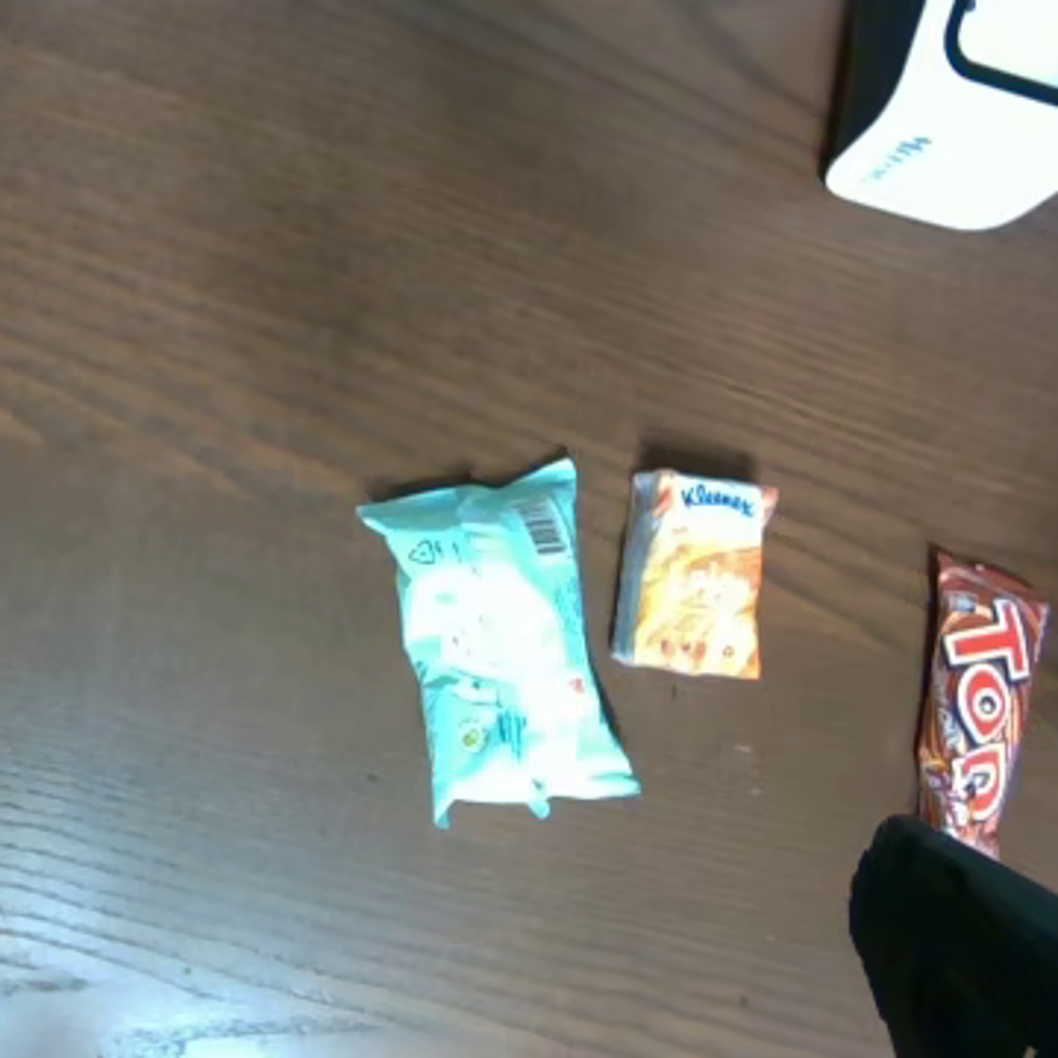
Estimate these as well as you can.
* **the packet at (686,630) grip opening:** 0.05 meters
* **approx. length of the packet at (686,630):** 0.07 meters
